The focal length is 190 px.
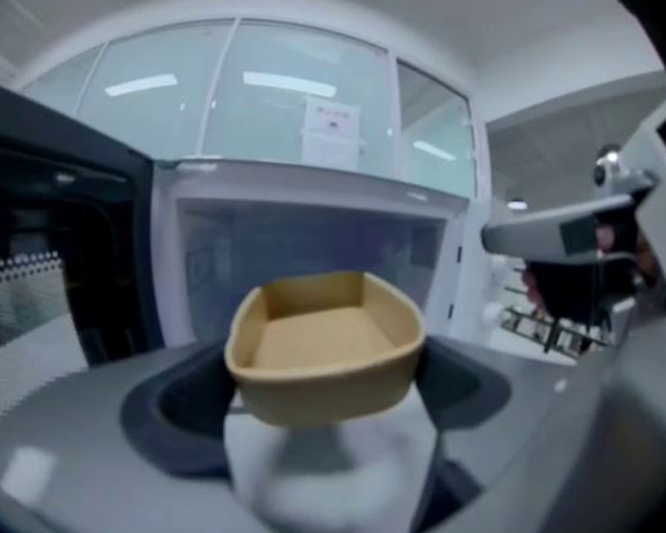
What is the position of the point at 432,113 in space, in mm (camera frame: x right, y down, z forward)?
(957, -1409, 1323)

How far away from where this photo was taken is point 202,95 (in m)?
0.62

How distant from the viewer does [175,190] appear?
0.366 feet

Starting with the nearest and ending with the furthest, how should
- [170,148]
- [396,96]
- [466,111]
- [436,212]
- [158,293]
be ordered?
[158,293], [436,212], [170,148], [396,96], [466,111]

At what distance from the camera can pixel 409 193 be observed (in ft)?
0.58

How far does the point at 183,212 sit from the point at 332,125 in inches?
40.42

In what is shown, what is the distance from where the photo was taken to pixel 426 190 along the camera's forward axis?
184mm

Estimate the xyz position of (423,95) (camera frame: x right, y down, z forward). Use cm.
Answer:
(79.6, -142.5, 114.5)

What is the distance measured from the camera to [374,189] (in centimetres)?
16.5

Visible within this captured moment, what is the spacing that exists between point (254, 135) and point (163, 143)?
48.8 centimetres

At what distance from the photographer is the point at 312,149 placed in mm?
854

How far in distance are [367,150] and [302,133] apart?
0.38 m

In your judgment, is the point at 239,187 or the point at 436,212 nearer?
the point at 239,187

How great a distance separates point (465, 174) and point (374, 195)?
1.79m

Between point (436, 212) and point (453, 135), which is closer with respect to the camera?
point (436, 212)

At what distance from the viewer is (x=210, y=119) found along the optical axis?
669 millimetres

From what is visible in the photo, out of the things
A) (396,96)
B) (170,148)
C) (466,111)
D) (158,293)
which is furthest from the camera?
(466,111)

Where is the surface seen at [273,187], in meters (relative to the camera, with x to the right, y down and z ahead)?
(-0.048, -0.063, 0.138)

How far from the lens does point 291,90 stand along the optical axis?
749 mm

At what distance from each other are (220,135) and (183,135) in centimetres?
20.4

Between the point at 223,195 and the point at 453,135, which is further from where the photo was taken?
the point at 453,135

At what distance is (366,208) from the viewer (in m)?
0.17

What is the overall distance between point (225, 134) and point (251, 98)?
0.804 ft
